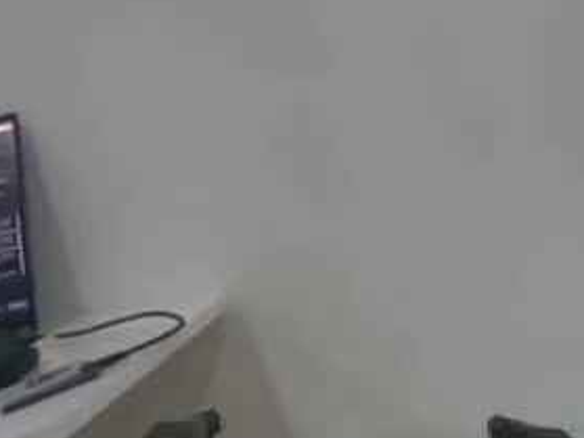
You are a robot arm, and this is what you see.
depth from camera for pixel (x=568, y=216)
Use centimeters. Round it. 68 centimeters
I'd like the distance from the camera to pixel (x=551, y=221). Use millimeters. 688 millimeters
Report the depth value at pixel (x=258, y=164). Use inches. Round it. 31 inches
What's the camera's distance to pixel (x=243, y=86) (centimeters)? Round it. 79 centimeters
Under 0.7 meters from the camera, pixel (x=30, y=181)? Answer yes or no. No
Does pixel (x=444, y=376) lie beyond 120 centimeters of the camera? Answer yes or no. No
